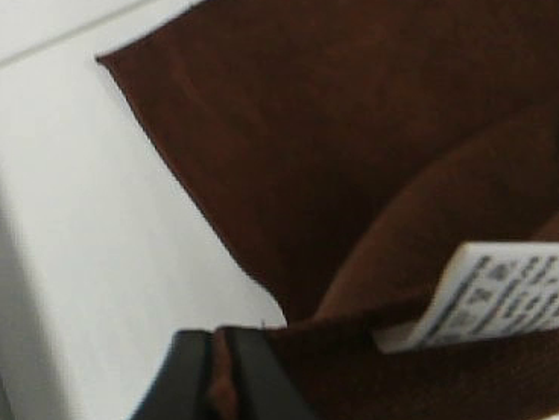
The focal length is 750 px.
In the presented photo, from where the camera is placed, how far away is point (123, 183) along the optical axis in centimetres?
45.4

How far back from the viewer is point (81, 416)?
1.392ft

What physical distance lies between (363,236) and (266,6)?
162mm

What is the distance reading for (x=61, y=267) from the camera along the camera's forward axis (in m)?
0.44

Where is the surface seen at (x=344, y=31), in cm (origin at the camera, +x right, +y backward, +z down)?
(4.0, -47.5, -11.3)

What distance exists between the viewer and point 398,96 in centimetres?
46.4

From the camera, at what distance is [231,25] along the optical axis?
47.8 cm

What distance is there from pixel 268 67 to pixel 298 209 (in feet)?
0.31

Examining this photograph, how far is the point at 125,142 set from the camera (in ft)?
1.51

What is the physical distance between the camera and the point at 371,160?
0.46 metres

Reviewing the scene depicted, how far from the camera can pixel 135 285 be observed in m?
0.44

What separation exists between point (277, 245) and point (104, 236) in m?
0.10

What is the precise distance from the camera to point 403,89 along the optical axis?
46.5 centimetres

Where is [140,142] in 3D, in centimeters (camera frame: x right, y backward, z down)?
(-8.6, -45.9, -4.2)

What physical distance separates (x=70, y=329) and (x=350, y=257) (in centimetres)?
16.8

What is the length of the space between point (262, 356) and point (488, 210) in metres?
0.34

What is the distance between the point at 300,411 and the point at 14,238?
0.39 m

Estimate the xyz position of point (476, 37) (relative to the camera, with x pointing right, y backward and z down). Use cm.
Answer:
(12.0, -47.1, -10.6)
